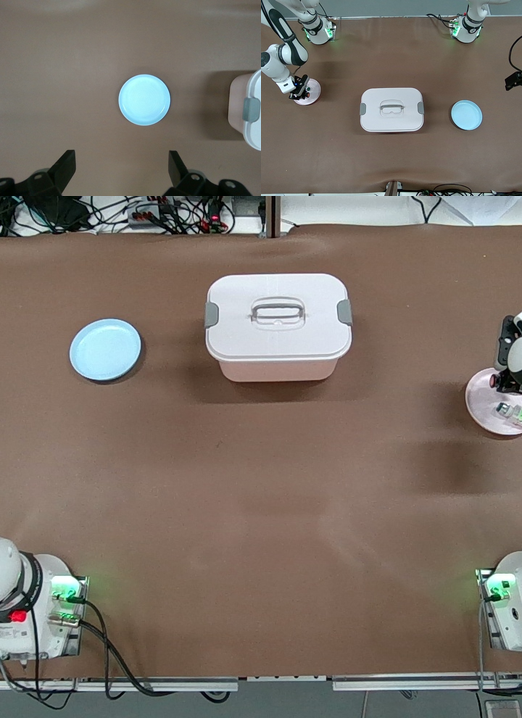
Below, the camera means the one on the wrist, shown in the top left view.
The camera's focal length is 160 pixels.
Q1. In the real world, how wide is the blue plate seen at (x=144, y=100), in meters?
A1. Somewhere near 0.187 m.

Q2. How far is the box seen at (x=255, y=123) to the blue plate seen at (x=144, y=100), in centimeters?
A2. Best guess: 33.4 cm.

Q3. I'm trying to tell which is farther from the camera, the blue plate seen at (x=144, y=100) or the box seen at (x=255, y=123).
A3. The blue plate is deeper.

